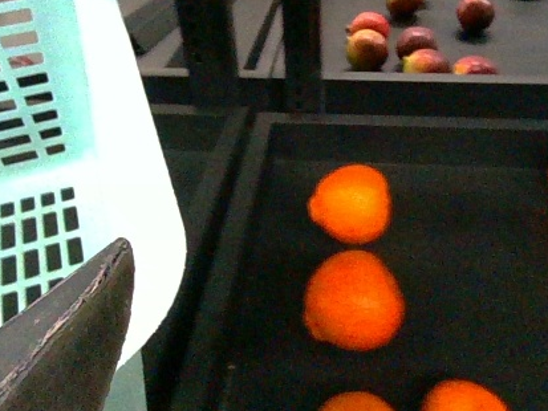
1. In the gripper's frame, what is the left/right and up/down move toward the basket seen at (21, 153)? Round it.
Left: 9 in / down: 5 in.
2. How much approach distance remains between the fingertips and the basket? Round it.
About 10 in.
